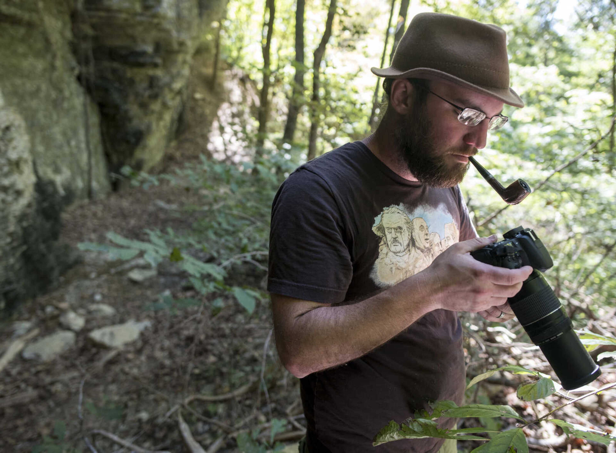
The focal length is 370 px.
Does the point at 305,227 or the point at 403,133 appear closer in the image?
the point at 305,227

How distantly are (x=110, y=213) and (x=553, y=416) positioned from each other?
6.51 meters

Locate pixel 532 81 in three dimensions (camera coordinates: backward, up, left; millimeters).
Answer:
(-4684, 1819, -2817)

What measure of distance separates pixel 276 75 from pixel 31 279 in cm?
381

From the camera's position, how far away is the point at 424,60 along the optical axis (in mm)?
1309

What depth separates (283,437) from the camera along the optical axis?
2.56m

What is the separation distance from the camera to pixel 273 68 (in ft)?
19.1

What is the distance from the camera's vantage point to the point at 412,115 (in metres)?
1.36

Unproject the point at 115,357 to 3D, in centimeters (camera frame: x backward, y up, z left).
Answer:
(-358, -126, 185)

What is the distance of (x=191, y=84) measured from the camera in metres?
11.1

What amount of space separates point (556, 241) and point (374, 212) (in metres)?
4.49

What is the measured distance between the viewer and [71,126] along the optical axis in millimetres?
6168

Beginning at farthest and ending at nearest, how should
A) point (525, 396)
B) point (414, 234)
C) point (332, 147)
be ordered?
point (332, 147)
point (414, 234)
point (525, 396)

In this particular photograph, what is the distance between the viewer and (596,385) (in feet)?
7.66

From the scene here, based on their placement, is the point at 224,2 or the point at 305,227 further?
the point at 224,2

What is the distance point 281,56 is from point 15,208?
506 cm

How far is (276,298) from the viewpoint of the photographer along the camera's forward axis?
107cm

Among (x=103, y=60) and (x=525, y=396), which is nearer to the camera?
(x=525, y=396)

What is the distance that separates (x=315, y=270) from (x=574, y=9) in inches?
218

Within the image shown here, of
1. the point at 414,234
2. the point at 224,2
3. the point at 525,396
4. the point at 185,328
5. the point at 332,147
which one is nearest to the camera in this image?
the point at 525,396

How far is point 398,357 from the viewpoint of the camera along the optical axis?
1.26 m

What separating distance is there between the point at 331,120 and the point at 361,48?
34.7 inches

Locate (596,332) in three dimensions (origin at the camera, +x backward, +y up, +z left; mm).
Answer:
(-2463, -702, -1899)
